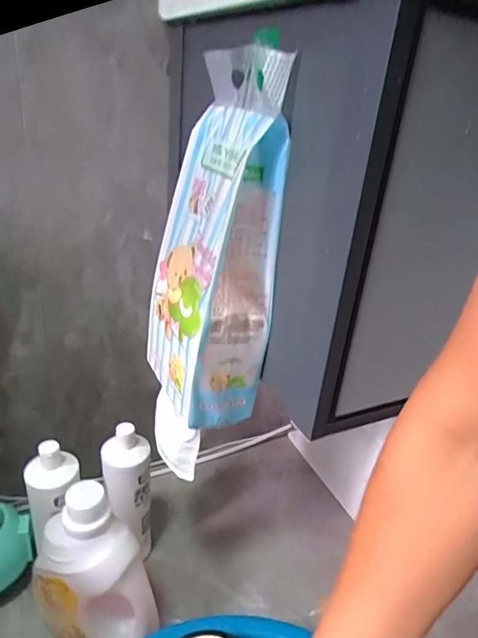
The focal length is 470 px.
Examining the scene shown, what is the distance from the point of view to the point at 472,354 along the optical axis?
26.2 centimetres

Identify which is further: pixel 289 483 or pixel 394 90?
pixel 289 483

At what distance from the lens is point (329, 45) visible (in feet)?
1.293

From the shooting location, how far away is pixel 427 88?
0.364 m

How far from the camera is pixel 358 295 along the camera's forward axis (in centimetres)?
43.2

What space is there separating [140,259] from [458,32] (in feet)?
1.950

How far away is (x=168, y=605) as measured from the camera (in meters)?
0.755

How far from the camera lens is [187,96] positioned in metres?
0.681

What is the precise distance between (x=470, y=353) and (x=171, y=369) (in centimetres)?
38.7

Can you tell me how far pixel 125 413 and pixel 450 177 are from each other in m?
0.744

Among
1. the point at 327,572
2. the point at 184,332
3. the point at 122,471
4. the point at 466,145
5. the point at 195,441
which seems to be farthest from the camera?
the point at 327,572

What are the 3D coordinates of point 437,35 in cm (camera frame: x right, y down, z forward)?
(14.6, -20.9, 34.8)

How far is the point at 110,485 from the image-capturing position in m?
0.713

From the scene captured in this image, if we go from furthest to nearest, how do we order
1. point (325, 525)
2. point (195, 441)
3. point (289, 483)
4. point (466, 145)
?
point (289, 483) → point (325, 525) → point (195, 441) → point (466, 145)

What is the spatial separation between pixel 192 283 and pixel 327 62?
25.7cm

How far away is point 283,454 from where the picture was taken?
42.19 inches

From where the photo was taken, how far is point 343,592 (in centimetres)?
31.3

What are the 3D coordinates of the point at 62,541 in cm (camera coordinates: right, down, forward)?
(-21.9, 27.7, 58.6)

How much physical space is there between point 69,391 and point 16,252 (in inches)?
10.43

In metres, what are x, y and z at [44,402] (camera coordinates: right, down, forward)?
(-0.353, 0.151, 0.856)

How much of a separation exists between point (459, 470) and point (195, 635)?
441 mm

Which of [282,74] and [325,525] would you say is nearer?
[282,74]

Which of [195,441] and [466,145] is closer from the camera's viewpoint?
[466,145]
